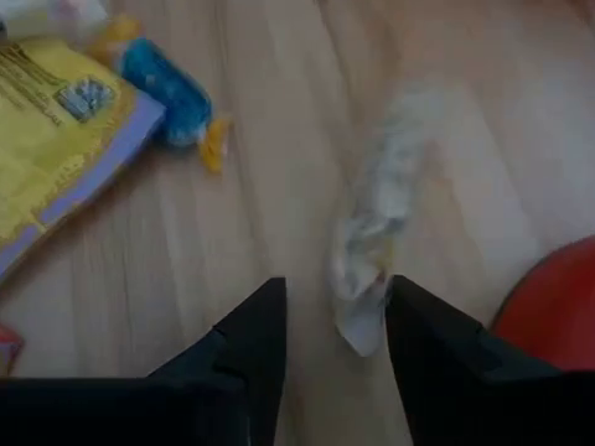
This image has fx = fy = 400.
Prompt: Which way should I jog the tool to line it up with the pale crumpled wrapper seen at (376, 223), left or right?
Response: Right

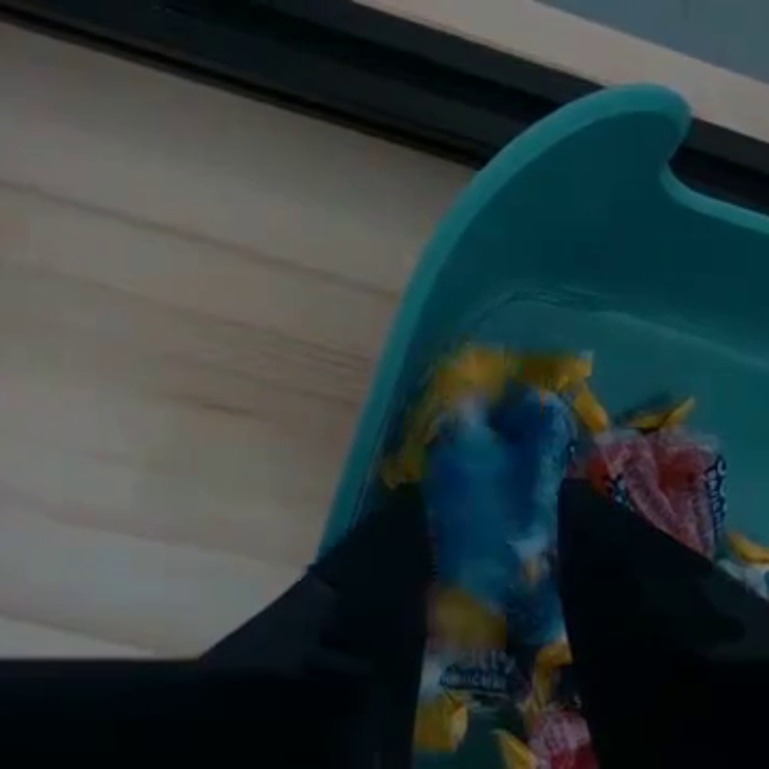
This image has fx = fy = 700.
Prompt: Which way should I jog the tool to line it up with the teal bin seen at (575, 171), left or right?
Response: Right

